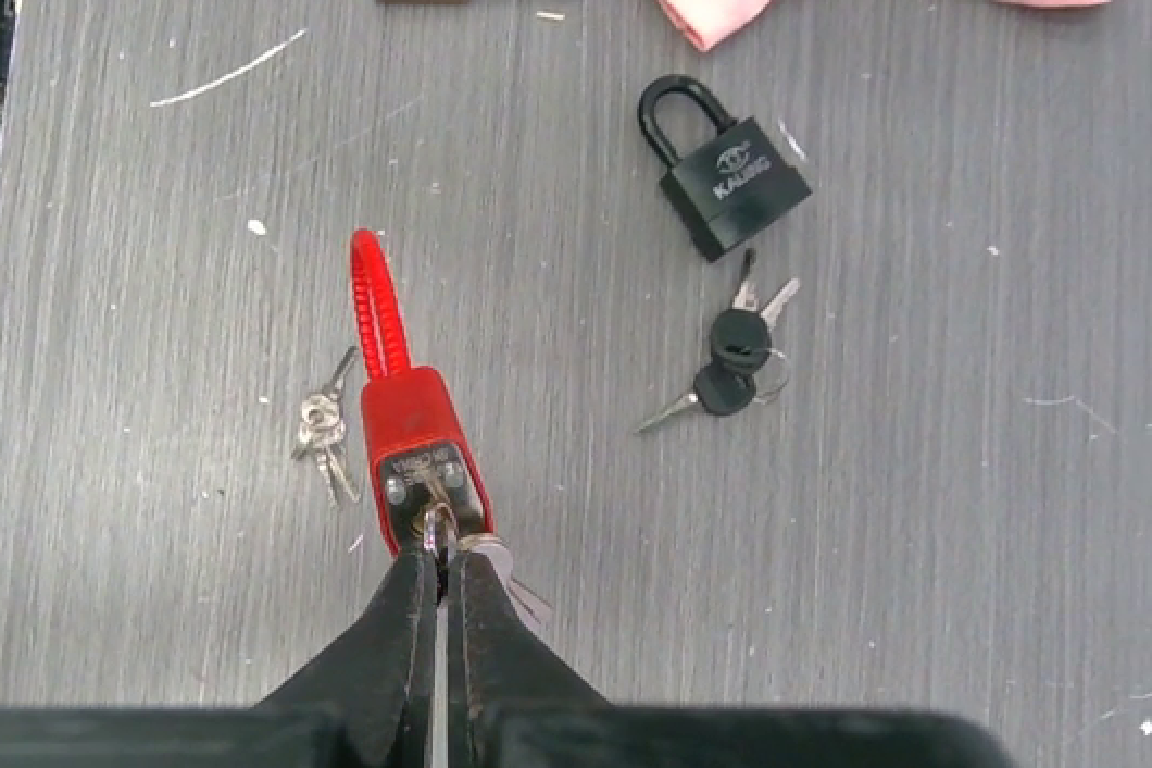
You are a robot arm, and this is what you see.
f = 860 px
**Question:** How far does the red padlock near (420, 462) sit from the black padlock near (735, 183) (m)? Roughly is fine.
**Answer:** roughly 0.32m

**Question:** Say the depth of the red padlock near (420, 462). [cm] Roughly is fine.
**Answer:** roughly 14cm

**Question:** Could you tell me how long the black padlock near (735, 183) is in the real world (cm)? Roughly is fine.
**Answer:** roughly 9cm

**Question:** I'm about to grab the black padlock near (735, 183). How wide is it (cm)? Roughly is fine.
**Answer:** roughly 5cm

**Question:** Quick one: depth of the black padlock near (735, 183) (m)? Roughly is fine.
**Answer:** roughly 0.40m

